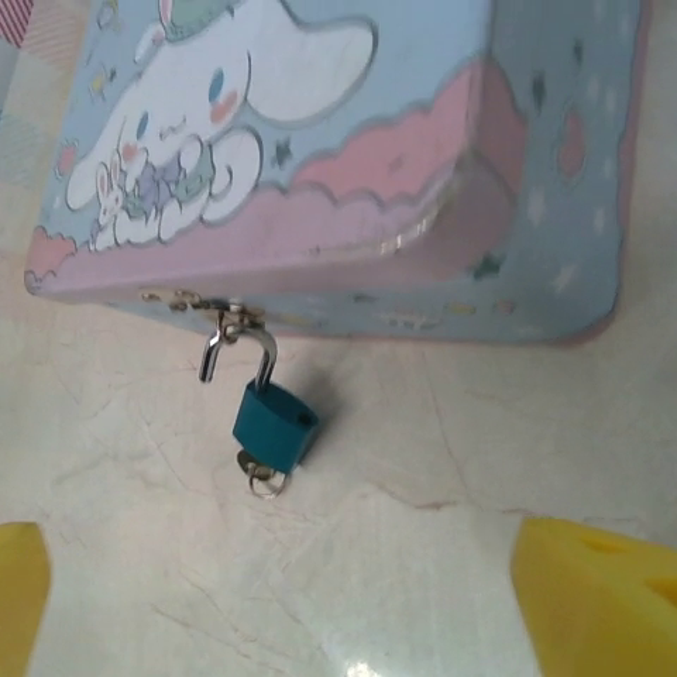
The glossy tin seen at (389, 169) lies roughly 6.4cm from the fingertips.
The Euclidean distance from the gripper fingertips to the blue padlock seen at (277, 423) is 7.5cm.
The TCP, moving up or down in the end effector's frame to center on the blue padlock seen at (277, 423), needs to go 2.4cm down.
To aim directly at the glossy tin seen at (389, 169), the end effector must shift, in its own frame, up.
